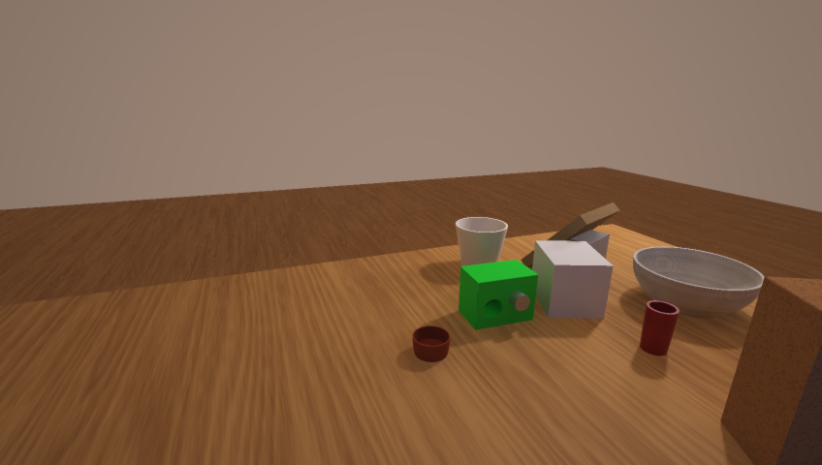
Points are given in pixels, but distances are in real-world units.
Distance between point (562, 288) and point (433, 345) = 191 millimeters
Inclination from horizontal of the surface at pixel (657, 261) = 69 degrees
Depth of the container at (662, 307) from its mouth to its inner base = 47 millimeters
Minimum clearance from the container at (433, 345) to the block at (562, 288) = 158 millimeters
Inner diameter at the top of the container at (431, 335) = 40 millimeters
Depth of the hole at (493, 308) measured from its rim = 27 millimeters
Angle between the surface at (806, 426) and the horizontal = 90 degrees
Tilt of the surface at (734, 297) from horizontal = 81 degrees
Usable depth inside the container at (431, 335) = 16 millimeters
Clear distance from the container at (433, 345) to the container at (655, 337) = 226 millimeters
